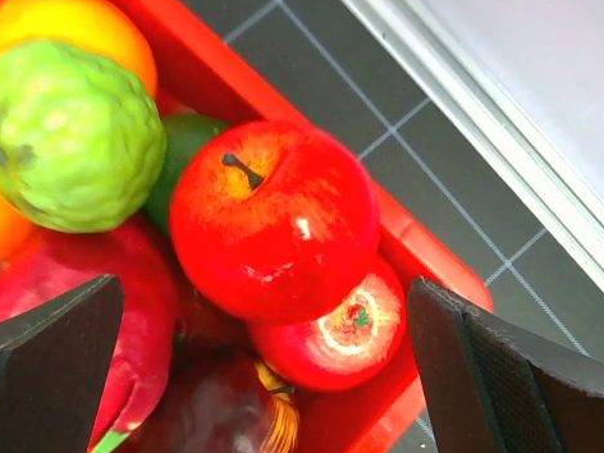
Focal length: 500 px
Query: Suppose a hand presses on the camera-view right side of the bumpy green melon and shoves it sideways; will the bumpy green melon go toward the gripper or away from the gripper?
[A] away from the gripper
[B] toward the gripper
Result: A
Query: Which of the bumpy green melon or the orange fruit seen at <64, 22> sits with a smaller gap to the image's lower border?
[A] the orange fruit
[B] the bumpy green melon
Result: B
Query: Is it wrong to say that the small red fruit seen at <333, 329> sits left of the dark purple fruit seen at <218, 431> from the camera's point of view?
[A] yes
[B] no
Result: A
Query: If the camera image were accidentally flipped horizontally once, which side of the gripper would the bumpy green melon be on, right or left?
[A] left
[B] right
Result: B
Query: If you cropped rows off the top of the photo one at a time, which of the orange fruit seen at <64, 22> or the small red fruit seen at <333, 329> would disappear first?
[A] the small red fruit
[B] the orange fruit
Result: B
